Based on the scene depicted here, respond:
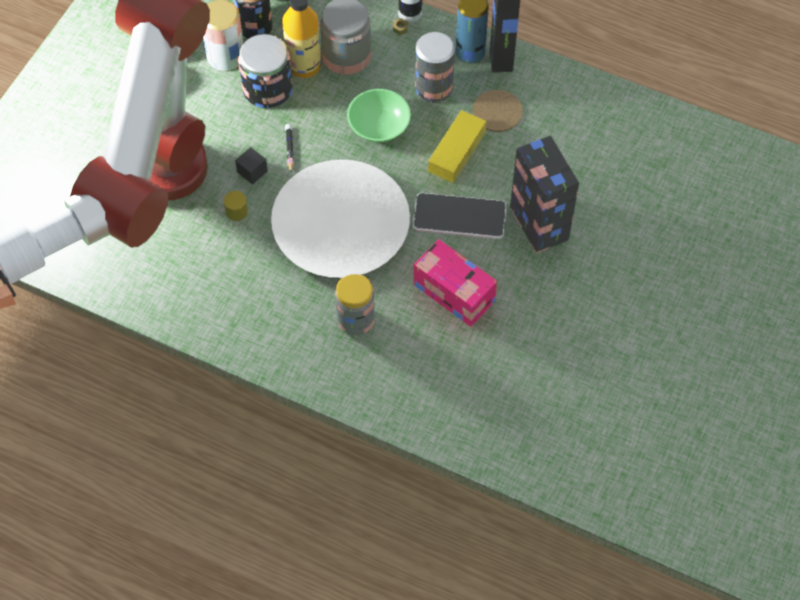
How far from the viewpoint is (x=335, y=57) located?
2.792 meters

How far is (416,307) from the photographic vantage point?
8.555ft

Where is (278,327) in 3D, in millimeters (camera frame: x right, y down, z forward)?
(-196, 44, 2589)

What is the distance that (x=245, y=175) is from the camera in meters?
2.715

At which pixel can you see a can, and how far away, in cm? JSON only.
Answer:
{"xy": [471, 30], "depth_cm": 276.3}

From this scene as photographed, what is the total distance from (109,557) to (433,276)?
930mm

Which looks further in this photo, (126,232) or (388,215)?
(388,215)

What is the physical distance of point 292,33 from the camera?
8.947 feet

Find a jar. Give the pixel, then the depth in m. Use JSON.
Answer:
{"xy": [355, 304], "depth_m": 2.493}

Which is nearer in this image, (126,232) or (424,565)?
(126,232)

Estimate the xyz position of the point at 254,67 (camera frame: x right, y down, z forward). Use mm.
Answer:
(-246, -394, 2712)

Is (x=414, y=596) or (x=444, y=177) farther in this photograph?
(x=414, y=596)

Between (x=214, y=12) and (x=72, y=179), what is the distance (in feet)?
1.231

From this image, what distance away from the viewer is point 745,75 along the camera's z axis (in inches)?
141.12

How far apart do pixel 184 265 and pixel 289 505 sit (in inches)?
25.43

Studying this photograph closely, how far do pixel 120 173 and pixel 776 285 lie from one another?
1.079 m

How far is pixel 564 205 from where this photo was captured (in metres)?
2.559

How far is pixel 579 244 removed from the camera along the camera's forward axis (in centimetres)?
266.6

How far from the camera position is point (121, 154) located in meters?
2.342
